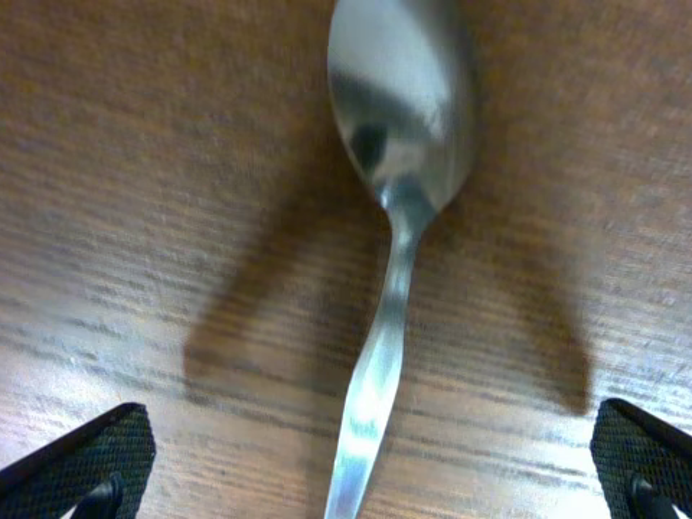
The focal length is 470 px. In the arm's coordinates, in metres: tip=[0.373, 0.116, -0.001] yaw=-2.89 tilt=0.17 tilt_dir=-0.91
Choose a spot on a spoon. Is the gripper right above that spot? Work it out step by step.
Spoon: at (398, 52)
Going straight down, the gripper lands at: (373, 407)
Gap right in the image ≈ 0.005 m
Gap up in the image ≈ 0.071 m
Image right, in the arm's axes = (cos(yaw), sin(yaw)) = (cos(-2.89), sin(-2.89)) = (-0.969, -0.249)
Image up, in the arm's axes = (-sin(yaw), cos(yaw)) = (0.249, -0.969)
Move = gap right × image right + gap up × image up = 0.005 × (-0.969, -0.249) + 0.071 × (0.249, -0.969) = (0.013, -0.070) m
Target = tip + move = (0.373, 0.116) + (0.013, -0.070) = (0.386, 0.046) m
Length of the move = √(0.013² + (-0.070)²) = 0.071 m
Lined up (within 0.02 m)? 0.071 ≥ 0.02, so no
